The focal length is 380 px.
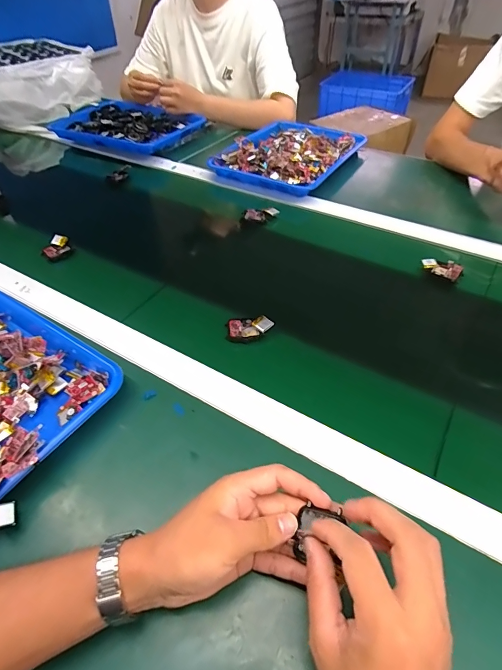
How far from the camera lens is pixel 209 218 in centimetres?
131.0

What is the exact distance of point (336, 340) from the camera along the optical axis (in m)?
1.318

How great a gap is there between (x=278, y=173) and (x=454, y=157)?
344 mm

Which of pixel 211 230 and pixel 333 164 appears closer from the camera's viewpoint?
pixel 333 164

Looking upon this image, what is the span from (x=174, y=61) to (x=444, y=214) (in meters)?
0.846

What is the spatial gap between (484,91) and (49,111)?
103.7 cm

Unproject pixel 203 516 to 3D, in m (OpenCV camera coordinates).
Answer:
(-0.034, 0.129, 0.270)

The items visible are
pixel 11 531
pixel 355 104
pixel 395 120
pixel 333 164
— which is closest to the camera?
pixel 11 531

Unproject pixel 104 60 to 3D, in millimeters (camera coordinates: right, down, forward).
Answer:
(-724, -1358, 1882)

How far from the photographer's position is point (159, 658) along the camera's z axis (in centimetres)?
27.4

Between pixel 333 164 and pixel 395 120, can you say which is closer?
pixel 333 164

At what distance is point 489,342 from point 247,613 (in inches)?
33.69

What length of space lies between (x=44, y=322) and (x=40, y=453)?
0.686 feet

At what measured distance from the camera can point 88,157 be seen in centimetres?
90.0

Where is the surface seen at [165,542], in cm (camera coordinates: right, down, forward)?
(-6.0, 14.5, 26.6)

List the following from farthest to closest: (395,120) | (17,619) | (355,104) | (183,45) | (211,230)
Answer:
(355,104), (395,120), (211,230), (183,45), (17,619)

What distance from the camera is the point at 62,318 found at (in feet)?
1.711

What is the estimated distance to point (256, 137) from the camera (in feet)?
2.815

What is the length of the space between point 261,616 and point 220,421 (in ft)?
0.555

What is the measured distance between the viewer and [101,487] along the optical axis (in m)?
0.363

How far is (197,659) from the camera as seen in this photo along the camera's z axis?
273mm

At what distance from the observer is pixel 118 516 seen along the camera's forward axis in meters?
0.344

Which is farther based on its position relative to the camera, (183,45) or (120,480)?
(183,45)
